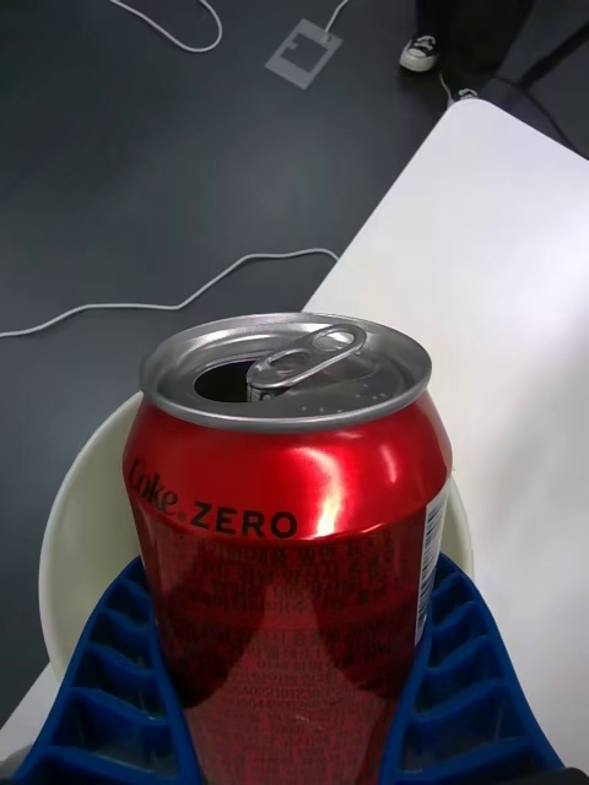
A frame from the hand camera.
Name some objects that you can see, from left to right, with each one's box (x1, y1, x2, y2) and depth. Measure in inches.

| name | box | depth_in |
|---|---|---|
| white bowl | [39, 392, 472, 680] | 10.4 |
| gray floor socket cover | [265, 20, 342, 90] | 56.9 |
| black sneaker | [399, 34, 439, 72] | 56.0 |

